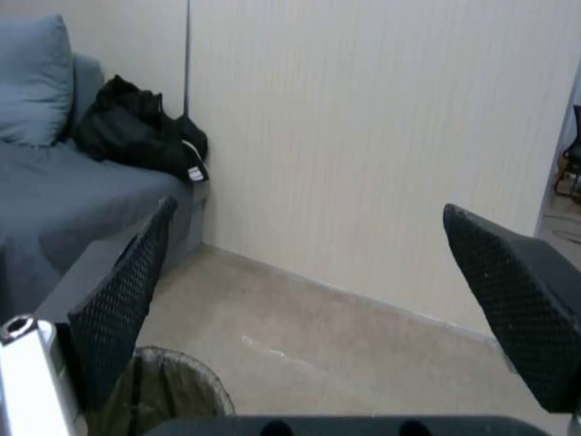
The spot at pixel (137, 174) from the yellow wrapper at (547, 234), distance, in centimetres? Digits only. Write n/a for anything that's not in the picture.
n/a
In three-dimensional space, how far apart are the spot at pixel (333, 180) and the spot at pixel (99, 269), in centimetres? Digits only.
112.2
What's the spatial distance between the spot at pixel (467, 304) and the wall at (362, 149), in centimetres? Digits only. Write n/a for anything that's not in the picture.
56.0
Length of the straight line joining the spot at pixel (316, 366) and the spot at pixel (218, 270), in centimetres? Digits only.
52.9
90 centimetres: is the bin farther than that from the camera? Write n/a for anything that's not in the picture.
No.
